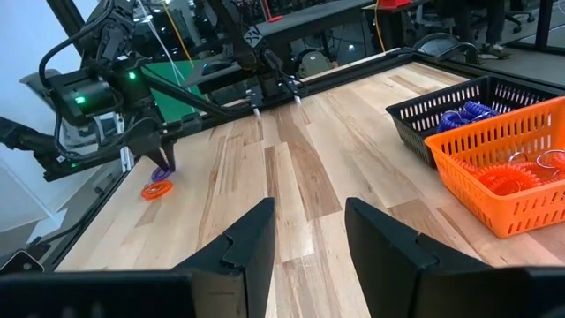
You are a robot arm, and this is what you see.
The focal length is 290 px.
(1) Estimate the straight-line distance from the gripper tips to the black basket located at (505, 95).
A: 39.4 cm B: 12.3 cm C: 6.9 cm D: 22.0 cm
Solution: A
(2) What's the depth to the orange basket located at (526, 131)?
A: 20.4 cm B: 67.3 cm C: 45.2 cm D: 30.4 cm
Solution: D
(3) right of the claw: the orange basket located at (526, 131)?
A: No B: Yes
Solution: B
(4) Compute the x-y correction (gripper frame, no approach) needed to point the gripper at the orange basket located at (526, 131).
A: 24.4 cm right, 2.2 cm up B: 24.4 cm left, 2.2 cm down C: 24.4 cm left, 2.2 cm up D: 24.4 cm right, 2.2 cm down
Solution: D
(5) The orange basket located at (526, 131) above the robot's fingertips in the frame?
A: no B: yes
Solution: B
